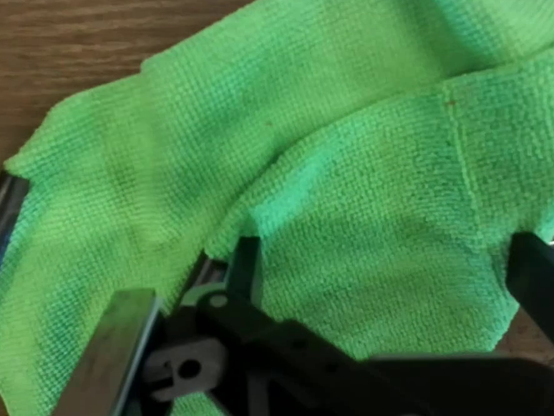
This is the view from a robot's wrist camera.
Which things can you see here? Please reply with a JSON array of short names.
["green cloth", "brown wood-grain surface", "black and grey gripper", "dark object partly under the cloth"]
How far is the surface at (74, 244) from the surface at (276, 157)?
approximately 7.5 centimetres
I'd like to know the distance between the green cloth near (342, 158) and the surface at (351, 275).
approximately 4.1 centimetres
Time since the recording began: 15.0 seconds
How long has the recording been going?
15.0 seconds
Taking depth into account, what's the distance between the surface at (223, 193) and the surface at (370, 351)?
approximately 7.7 centimetres
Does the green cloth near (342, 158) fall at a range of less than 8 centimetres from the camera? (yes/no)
no
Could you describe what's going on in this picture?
A bright green, textured cloth lies rumpled and folded over a brown wood-grain surface. Dark gripper parts reach in from the bottom and right, close to the fabric. Something dark peeks out from beneath the cloth at the left.
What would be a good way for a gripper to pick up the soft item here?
Pinch a raised fold or a loose edge between the fingers and lift it slowly.
